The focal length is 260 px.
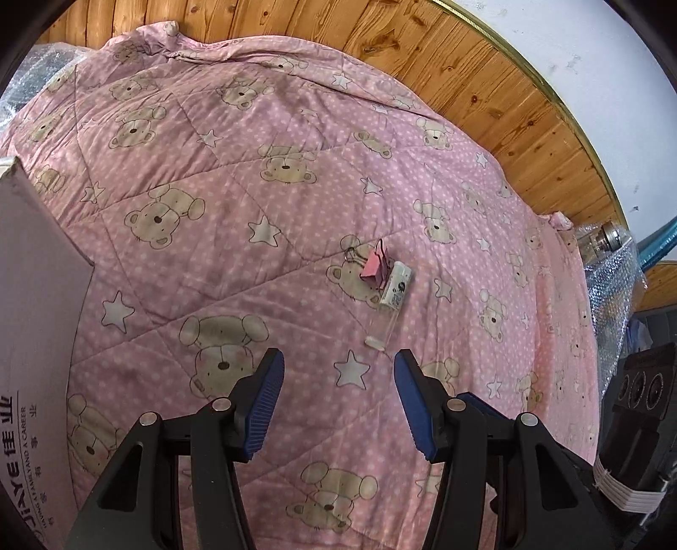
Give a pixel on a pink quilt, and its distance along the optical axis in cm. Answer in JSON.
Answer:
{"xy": [237, 237], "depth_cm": 18.7}

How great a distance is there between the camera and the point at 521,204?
41.6 centimetres

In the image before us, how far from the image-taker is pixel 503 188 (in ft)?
1.256

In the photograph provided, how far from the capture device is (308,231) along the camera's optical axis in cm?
21.3

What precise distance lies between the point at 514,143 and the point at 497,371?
15.80 inches

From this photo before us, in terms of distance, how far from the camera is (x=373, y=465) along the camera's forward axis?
161 mm

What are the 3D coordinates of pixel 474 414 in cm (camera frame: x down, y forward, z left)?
(4.2, 6.9, -4.4)

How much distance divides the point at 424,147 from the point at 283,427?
0.369m

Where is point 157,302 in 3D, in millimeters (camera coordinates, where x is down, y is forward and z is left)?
(11, 147, 124)

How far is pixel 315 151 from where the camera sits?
250 mm

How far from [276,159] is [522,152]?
0.450 m

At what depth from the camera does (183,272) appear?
0.529 feet

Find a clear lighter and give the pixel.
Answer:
(392, 303)

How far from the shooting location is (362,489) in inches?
5.92

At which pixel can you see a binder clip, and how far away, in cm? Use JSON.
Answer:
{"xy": [372, 267], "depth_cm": 21.5}

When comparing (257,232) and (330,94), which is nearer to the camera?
(257,232)

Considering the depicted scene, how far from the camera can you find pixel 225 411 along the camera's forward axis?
72mm

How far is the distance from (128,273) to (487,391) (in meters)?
0.341

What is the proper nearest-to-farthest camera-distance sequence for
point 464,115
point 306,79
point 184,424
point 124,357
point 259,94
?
point 184,424 → point 124,357 → point 259,94 → point 306,79 → point 464,115

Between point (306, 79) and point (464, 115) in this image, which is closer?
point (306, 79)
